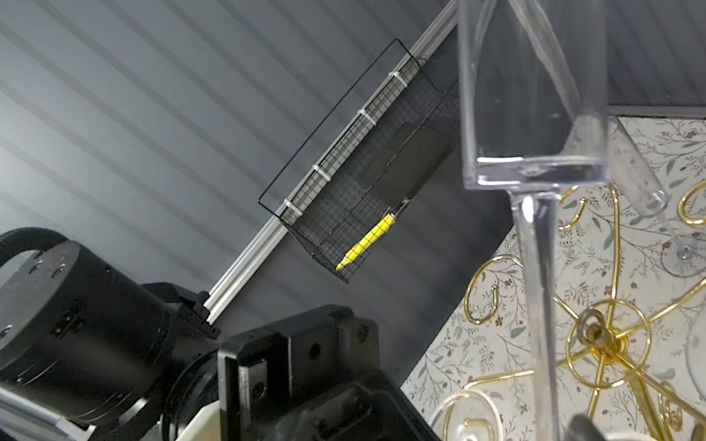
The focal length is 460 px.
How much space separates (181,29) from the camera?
74.9cm

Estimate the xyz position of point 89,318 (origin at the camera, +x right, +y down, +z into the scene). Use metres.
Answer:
(-0.109, 0.037, 0.226)

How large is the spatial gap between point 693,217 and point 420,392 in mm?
547

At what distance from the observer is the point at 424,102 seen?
2.814ft

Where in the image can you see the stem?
[539, 347]

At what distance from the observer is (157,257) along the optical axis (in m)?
0.814

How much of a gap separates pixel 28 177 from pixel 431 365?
0.696m

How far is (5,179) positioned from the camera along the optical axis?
0.739 metres

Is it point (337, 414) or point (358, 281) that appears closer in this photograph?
point (337, 414)

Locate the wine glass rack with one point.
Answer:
(606,340)

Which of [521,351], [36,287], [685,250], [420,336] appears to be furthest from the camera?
[420,336]

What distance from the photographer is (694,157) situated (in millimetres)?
661

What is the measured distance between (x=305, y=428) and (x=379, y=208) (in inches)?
27.25

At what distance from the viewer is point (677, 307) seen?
563 mm

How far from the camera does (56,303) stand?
8.57 inches

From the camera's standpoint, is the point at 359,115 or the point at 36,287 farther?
the point at 359,115

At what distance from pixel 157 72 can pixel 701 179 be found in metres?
0.850

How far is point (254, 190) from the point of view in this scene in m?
0.830

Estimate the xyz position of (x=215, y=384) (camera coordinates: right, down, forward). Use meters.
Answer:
(-0.059, 0.069, 0.235)
